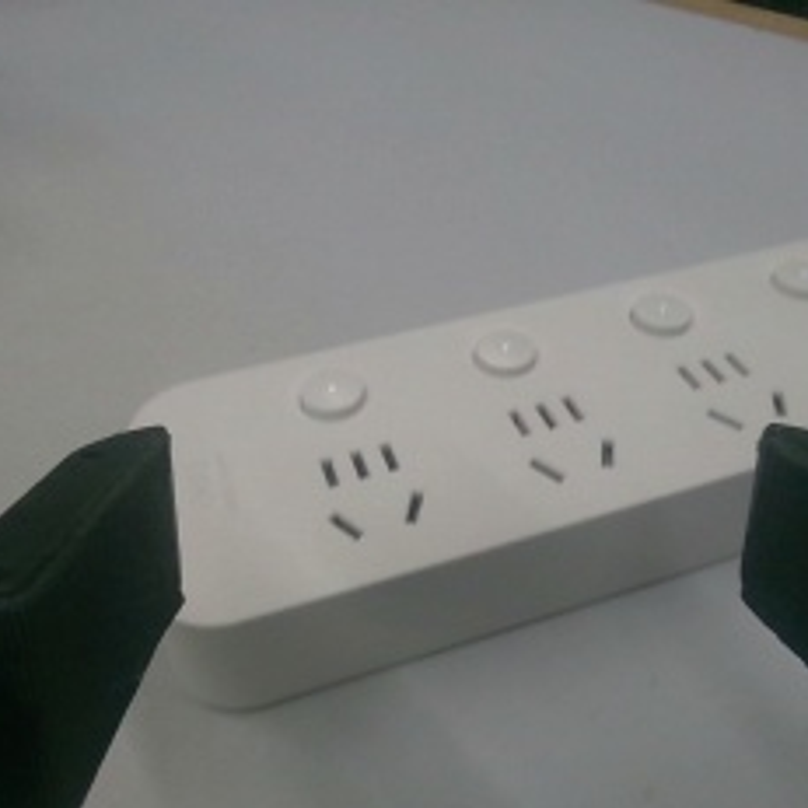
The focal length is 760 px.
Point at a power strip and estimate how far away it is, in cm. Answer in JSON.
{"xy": [456, 477], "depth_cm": 15.4}
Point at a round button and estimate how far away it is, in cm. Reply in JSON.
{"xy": [508, 355], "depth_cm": 17.8}
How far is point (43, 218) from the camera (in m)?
0.299
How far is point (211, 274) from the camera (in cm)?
26.6
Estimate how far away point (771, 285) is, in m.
0.197
